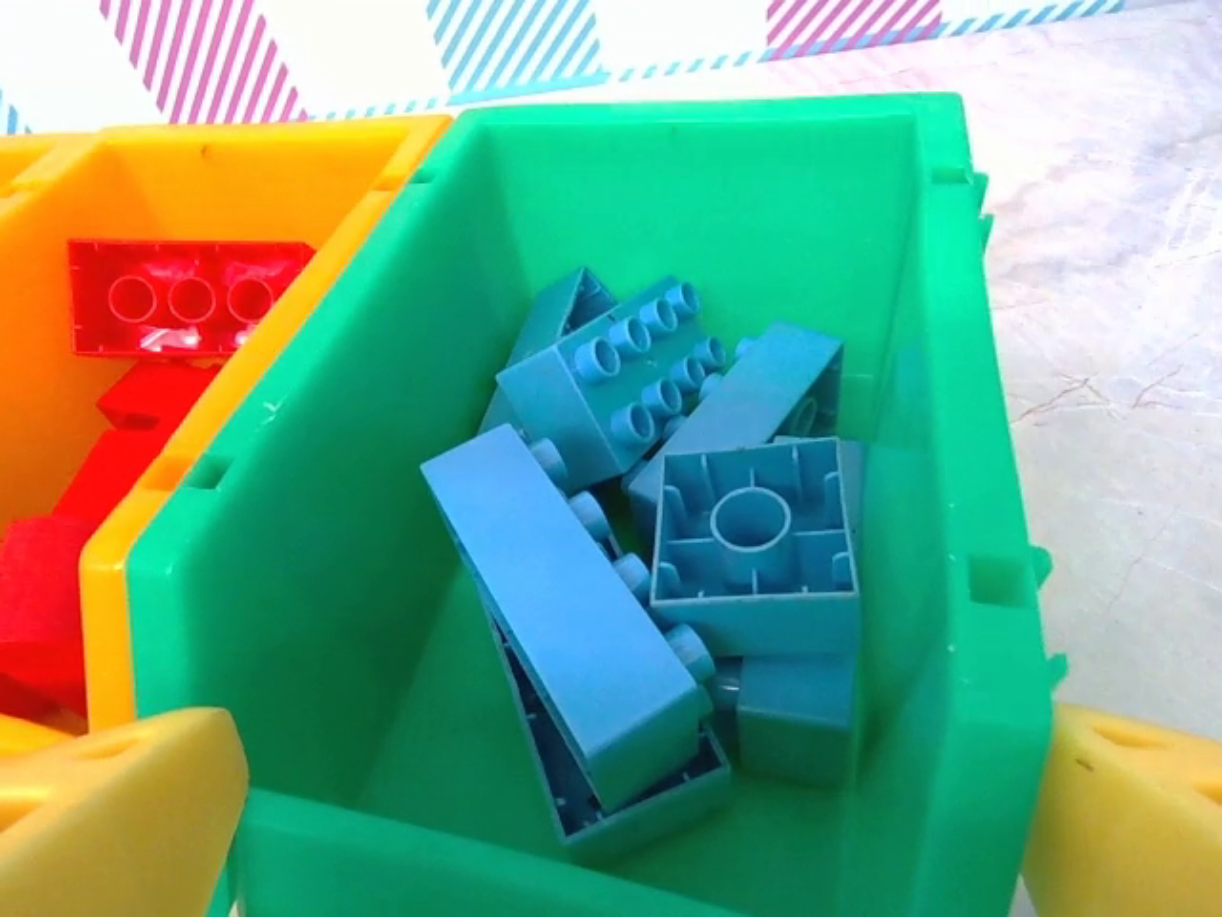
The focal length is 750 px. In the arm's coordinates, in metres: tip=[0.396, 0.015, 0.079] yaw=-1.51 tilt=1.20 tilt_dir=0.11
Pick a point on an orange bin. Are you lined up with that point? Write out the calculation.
Orange bin: at (287, 163)
Spot straight below the gripper: (636, 806)
Error right in the image ≈ -0.087 m
Error up in the image ≈ 0.160 m
Image right, in the arm's axes = (cos(yaw), sin(yaw)) = (cos(-1.51), sin(-1.51)) = (0.061, -0.998)
Image up, in the arm's axes = (-sin(yaw), cos(yaw)) = (0.998, 0.061)
Move = error right × image right + error up × image up = -0.087 × (0.061, -0.998) + 0.160 × (0.998, 0.061) = (0.154, 0.097) m
Goal = tip + move = (0.396, 0.015) + (0.154, 0.097) = (0.550, 0.112) m
Length of the move = √(0.154² + 0.097²) = 0.182 m
Lined up (within 0.02 m)? 0.182 ≥ 0.02, so no
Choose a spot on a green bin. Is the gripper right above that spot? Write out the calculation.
Green bin: at (688, 115)
Spot straight below the gripper: (636, 806)
Error right in the image ≈ 0.021 m
Error up in the image ≈ 0.146 m
Image right, in the arm's axes = (cos(yaw), sin(yaw)) = (cos(-1.51), sin(-1.51)) = (0.061, -0.998)
Image up, in the arm's axes = (-sin(yaw), cos(yaw)) = (0.998, 0.061)
Move = error right × image right + error up × image up = 0.021 × (0.061, -0.998) + 0.146 × (0.998, 0.061) = (0.147, -0.012) m
Goal = tip + move = (0.396, 0.015) + (0.147, -0.012) = (0.543, 0.003) m
Length of the move = √(0.147² + (-0.012)²) = 0.147 m
Lined up (within 0.02 m)? 0.147 ≥ 0.02, so no
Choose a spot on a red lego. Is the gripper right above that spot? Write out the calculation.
Red lego: at (188, 297)
Spot straight below the gripper: (636, 806)
Error right in the image ≈ -0.112 m
Error up in the image ≈ 0.125 m
Image right, in the arm's axes = (cos(yaw), sin(yaw)) = (cos(-1.51), sin(-1.51)) = (0.061, -0.998)
Image up, in the arm's axes = (-sin(yaw), cos(yaw)) = (0.998, 0.061)
Move = error right × image right + error up × image up = -0.112 × (0.061, -0.998) + 0.125 × (0.998, 0.061) = (0.118, 0.119) m
Goal = tip + move = (0.396, 0.015) + (0.118, 0.119) = (0.514, 0.134) m
Length of the move = √(0.118² + 0.119²) = 0.168 m
Lined up (within 0.02 m)? 0.168 ≥ 0.02, so no
